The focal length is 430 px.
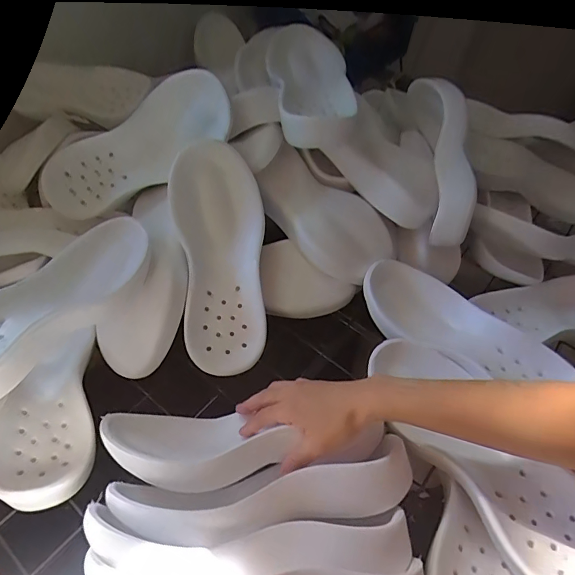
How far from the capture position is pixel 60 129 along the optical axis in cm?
72.4

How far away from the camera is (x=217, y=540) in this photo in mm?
358

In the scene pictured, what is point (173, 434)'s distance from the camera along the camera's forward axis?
48.9cm

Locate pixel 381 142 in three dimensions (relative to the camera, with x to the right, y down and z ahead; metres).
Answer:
(0.146, -0.225, 0.665)

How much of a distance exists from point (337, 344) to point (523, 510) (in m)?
0.299

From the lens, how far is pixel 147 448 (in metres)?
0.444

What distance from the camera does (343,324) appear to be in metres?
0.650

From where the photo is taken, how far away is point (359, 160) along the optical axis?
61.6 centimetres

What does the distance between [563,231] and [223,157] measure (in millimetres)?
630

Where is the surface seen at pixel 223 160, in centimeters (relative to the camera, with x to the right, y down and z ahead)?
(-8.4, -16.7, 56.3)

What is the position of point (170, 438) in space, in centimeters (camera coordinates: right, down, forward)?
(-13.1, 16.9, 48.1)

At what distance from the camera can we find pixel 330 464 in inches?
16.25

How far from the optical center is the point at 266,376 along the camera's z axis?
589 mm

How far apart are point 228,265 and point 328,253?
5.49 inches

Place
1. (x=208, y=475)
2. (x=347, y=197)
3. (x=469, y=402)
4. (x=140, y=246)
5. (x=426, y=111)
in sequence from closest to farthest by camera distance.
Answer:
(x=469, y=402), (x=208, y=475), (x=140, y=246), (x=347, y=197), (x=426, y=111)

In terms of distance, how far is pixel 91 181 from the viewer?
0.644 metres

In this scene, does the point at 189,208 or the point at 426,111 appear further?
the point at 426,111

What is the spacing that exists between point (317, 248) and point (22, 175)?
514 mm

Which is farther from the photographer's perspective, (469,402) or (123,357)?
(123,357)

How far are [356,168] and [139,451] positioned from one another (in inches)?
18.22

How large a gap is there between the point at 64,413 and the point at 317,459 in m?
0.302

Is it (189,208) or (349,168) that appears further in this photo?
(349,168)

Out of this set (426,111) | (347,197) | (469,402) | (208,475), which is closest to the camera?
(469,402)
